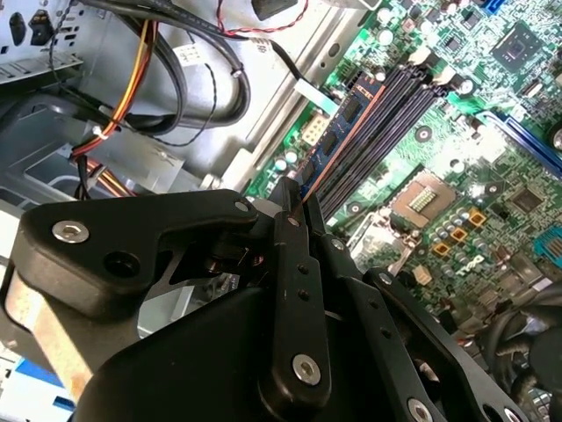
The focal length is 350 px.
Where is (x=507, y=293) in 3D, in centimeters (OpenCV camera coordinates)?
(20.6, 7.5, 31.1)

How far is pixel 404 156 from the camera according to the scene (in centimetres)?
25.7

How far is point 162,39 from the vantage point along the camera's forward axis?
0.20 metres

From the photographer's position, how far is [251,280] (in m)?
0.11

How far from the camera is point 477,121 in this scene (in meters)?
0.24

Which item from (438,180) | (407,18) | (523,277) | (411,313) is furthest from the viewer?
(523,277)

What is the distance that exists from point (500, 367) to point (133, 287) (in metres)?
0.29

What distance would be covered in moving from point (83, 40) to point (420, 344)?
0.27 metres

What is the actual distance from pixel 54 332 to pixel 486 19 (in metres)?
0.26

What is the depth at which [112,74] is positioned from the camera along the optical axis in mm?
247

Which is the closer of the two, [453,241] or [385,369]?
[385,369]

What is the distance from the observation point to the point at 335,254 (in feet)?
0.39

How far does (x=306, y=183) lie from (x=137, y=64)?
11.6 cm

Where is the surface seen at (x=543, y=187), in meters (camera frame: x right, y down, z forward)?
(0.203, -0.017, 0.265)

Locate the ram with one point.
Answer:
(344,115)

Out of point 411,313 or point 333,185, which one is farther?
point 333,185

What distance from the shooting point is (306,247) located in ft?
0.34

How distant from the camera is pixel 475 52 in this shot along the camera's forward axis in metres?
0.22
